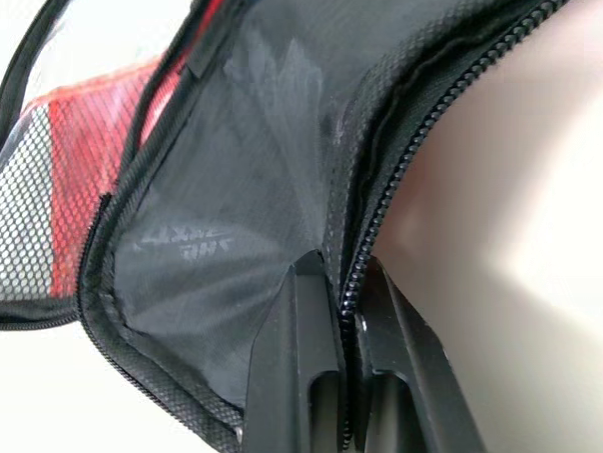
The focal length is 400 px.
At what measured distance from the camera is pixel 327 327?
0.215ft

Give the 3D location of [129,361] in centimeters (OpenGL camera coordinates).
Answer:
(-5.3, -4.2, -11.9)

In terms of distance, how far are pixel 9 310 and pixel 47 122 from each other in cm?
8.8

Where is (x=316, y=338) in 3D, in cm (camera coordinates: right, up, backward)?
(0.2, -1.8, -6.4)

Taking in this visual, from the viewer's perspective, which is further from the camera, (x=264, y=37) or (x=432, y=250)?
(x=264, y=37)

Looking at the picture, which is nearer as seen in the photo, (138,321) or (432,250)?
(432,250)

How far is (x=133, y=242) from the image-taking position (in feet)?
0.47

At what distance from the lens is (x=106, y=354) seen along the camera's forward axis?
0.12 m

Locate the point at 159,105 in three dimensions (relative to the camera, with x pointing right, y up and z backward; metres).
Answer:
(-0.058, 0.049, -0.158)

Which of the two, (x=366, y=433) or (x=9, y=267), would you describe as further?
(x=9, y=267)

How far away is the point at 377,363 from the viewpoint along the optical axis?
0.200ft

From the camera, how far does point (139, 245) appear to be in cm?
14.1

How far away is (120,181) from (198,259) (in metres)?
0.06

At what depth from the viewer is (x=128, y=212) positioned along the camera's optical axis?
150 mm

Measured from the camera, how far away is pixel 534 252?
0.295 feet

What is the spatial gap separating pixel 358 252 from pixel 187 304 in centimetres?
7.2

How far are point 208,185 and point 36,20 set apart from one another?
0.18 metres

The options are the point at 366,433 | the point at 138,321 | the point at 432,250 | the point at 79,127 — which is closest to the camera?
the point at 366,433

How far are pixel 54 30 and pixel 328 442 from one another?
0.25 metres

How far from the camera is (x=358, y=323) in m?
0.07

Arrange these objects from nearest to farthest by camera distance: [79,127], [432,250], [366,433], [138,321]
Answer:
1. [366,433]
2. [432,250]
3. [138,321]
4. [79,127]

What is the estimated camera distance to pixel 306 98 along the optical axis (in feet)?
0.38

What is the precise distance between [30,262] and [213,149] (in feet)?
0.33
